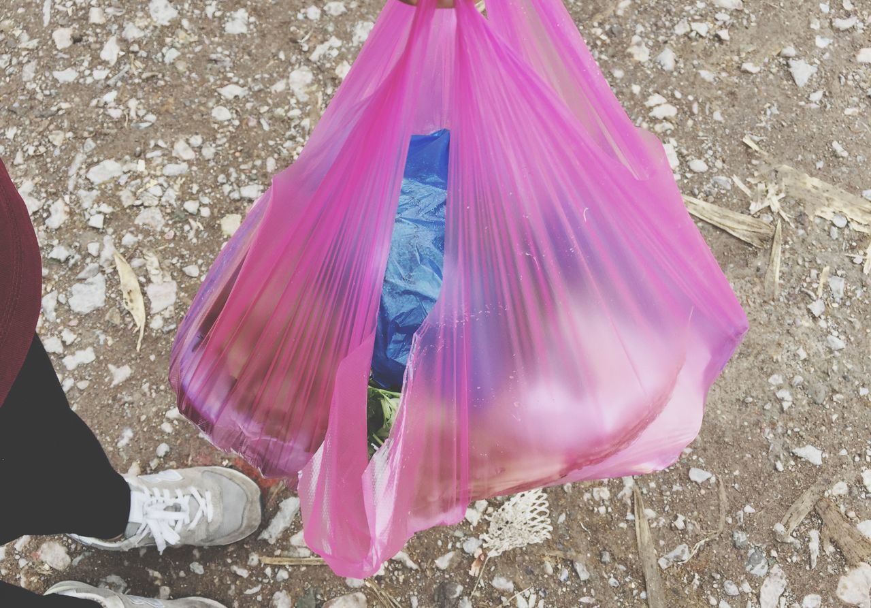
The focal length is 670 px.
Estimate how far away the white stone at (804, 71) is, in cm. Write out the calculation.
Endpoints: (789, 69), (817, 69)
True span ≈ 6.4 cm
Span in pixels = 817 − 789 = 28 px
Depth = focal length × true span ÷ span in pixels = 670 × 6.4 ÷ 28 = 153.1 cm
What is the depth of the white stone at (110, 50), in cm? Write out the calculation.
Endpoints: (115, 37), (103, 61)
True span ≈ 6.1 cm
Span in pixels = √((115 − 103)² + (61 − 37)²) = 27 px
Depth = focal length × true span ÷ span in pixels = 670 × 6.1 ÷ 27 = 151.4 cm
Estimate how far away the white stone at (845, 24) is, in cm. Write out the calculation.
Endpoints: (832, 25), (858, 22)
True span ≈ 6.1 cm
Span in pixels = √((858 − 832)² + (25 − 22)²) = 26 px
Depth = focal length × true span ÷ span in pixels = 670 × 6.1 ÷ 26 = 157.2 cm
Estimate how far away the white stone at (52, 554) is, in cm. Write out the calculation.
Endpoints: (39, 557), (70, 557)
True span ≈ 5.3 cm
Span in pixels = 70 − 39 = 31 px
Depth = focal length × true span ÷ span in pixels = 670 × 5.3 ÷ 31 = 114.5 cm
